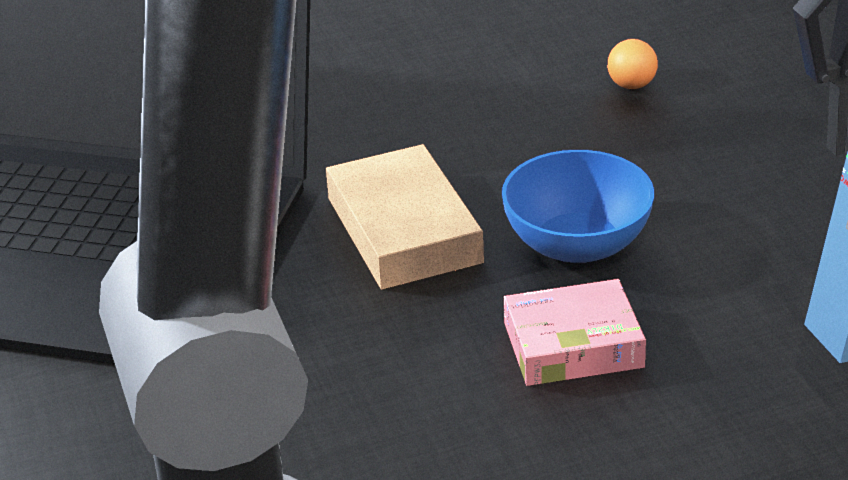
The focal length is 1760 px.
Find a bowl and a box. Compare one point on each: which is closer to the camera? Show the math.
Bowl: pixel (578, 204), depth ≈ 137.4 cm
Box: pixel (574, 332), depth ≈ 122.2 cm
Comparison: 122.2 < 137.4
Closer to the camera: box
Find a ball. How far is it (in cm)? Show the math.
Location: (632, 64)
Opposite edges: (633, 39), (633, 88)
Size in pixels = 88 - 39 = 49 px
Real size ≈ 4.2 cm
Distance = focal length × real size / size in pixels = 1760 × 4.2 / 49 = 150.9 cm
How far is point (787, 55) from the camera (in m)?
1.56
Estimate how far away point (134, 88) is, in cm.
143.3
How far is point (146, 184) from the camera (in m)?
0.90
